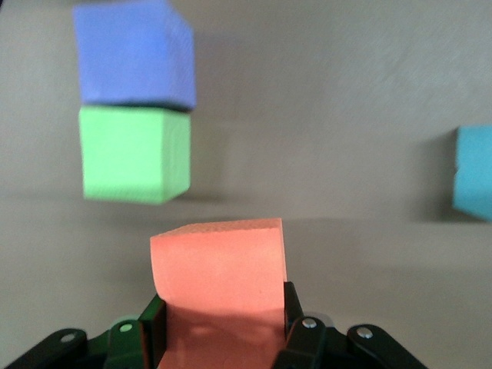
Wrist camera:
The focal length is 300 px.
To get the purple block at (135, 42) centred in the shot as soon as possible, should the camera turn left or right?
Left.
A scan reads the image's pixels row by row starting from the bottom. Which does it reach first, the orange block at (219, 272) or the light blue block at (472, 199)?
The orange block.
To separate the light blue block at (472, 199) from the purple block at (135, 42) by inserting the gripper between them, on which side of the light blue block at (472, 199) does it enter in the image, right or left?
Left.
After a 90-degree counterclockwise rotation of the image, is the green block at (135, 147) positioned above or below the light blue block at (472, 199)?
Below.
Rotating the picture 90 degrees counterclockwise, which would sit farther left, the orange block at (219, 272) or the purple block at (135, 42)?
The purple block.
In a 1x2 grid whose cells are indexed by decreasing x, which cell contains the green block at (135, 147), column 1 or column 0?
Column 1.
